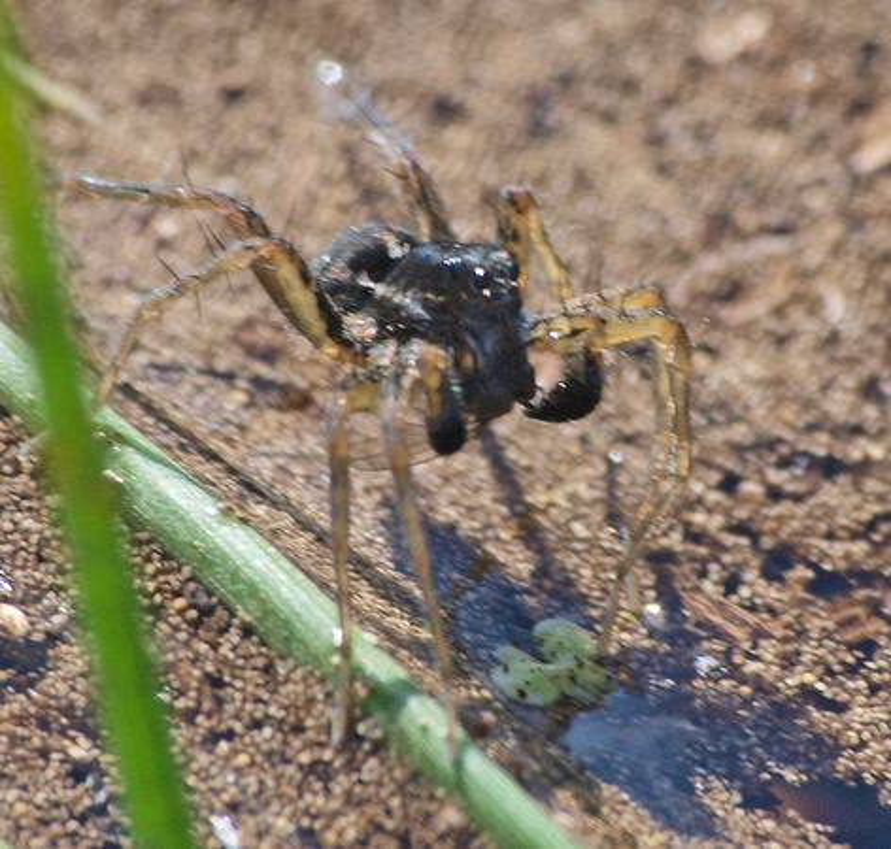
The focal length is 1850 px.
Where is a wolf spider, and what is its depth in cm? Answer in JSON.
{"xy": [438, 351], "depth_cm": 4.5}
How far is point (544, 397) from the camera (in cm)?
4.9
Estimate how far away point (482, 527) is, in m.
0.050
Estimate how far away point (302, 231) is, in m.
0.062
